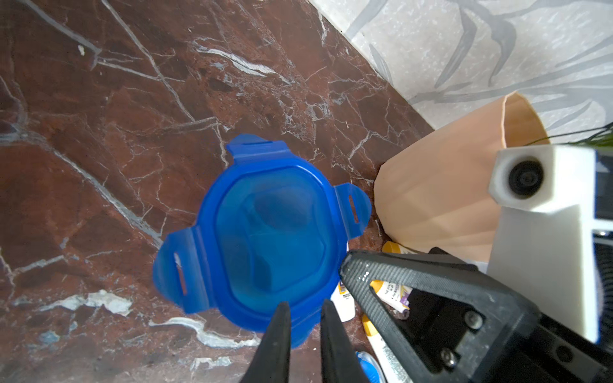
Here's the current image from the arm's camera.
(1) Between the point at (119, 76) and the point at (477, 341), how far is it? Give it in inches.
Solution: 13.2 in.
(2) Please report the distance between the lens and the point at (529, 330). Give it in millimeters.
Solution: 98 mm.
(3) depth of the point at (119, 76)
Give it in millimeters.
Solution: 211 mm.
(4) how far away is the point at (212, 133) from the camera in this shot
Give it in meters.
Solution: 0.248 m.
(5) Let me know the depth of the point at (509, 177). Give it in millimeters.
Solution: 127 mm.
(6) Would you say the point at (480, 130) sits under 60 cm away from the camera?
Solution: Yes.
